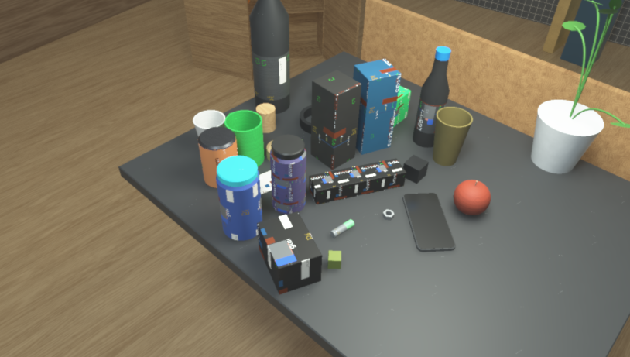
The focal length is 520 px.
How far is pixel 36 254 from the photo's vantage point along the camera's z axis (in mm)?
1999

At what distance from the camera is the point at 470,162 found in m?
1.152

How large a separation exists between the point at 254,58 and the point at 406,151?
0.411 metres

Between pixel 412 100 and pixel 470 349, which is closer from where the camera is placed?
pixel 470 349

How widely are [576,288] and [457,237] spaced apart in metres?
0.219

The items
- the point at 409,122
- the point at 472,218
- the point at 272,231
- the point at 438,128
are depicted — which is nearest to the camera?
the point at 272,231

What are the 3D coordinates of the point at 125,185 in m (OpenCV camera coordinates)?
(-0.839, 0.031, 2.301)

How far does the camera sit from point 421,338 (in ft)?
2.690

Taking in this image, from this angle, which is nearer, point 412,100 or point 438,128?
point 438,128

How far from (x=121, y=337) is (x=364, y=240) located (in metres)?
1.146

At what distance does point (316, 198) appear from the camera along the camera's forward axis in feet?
3.370

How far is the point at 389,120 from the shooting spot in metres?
1.130

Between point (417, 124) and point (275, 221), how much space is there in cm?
44.3

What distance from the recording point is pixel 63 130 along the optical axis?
259.2 cm

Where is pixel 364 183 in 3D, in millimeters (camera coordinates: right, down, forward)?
(99, 9, 1042)

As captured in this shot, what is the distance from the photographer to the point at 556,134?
1056 millimetres

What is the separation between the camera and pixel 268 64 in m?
1.184
